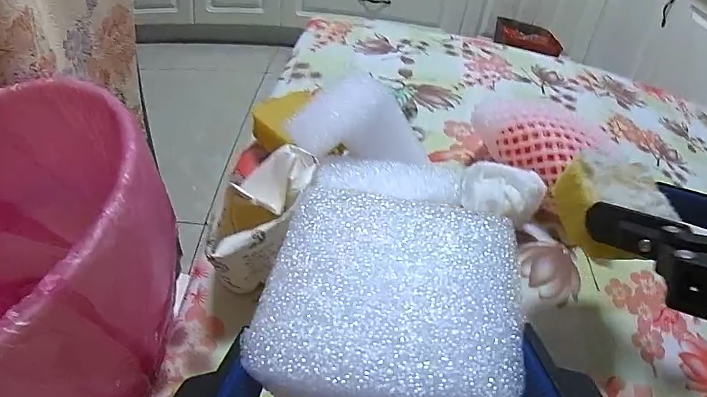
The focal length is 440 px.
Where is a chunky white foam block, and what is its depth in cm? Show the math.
Location: (387, 319)
Edge pixels: (263, 293), (521, 334)
Apparent span = √((521 − 263)² + (334 − 293)²) = 261 px
Physical span ≈ 6.8 cm
Distance = focal length × physical span / apparent span = 440 × 6.8 / 261 = 11.5 cm
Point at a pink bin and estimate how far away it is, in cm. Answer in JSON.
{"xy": [8, 261], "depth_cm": 28.7}
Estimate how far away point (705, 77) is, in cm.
100.6
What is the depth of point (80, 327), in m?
0.15
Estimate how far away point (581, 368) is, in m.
0.24
